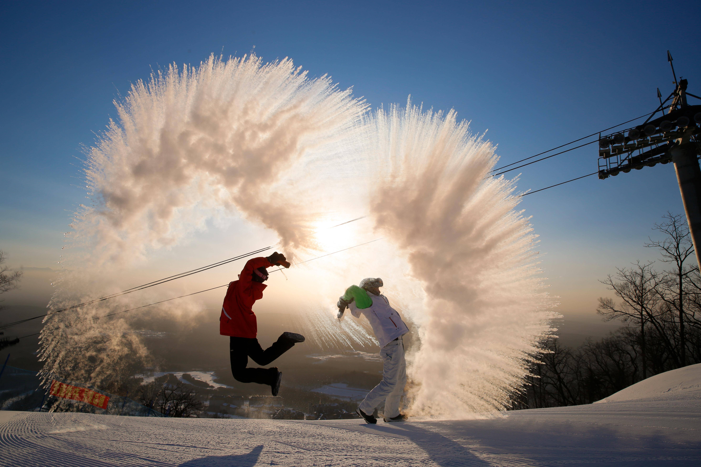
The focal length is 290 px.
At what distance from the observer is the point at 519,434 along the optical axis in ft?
10.1

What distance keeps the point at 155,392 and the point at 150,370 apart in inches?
334

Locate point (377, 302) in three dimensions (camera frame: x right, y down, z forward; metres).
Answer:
(0.54, 1.37, 5.76)

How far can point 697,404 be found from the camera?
4621 millimetres

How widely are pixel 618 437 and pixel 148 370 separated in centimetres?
6151

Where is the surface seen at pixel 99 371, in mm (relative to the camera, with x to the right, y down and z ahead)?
(-34482, 18930, 40062)

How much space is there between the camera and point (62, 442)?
2.51m

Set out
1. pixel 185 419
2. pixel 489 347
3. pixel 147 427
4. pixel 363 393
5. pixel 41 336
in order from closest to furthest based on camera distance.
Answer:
pixel 147 427, pixel 185 419, pixel 489 347, pixel 41 336, pixel 363 393

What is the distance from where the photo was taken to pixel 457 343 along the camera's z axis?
8117 mm

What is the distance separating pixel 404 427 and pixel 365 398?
4.09 ft

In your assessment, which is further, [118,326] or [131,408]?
[118,326]

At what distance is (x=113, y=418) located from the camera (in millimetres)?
4199

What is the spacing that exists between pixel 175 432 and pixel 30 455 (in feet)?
4.00

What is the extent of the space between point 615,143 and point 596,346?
35.0 meters

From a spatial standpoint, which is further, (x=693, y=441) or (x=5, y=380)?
(x=5, y=380)

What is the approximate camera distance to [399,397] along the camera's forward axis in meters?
5.32

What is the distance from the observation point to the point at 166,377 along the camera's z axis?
46.9 metres

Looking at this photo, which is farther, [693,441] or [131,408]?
[131,408]

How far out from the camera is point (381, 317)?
5590 mm

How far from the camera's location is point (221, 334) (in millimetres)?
4938

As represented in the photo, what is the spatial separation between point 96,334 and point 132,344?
11.1m

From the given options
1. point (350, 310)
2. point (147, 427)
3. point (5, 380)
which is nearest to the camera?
point (147, 427)

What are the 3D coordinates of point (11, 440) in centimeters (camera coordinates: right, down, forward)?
(-293, 179, 252)
